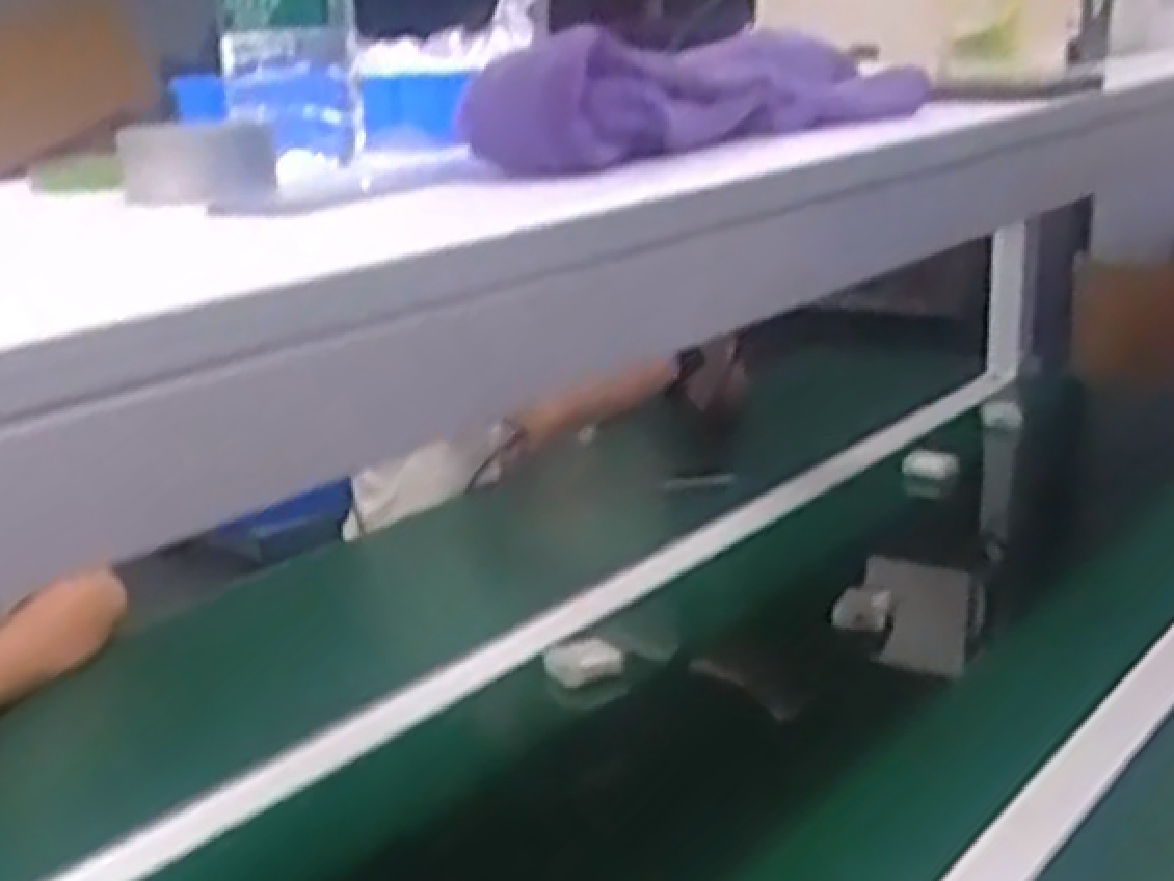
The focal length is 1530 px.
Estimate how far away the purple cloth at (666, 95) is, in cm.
69.6
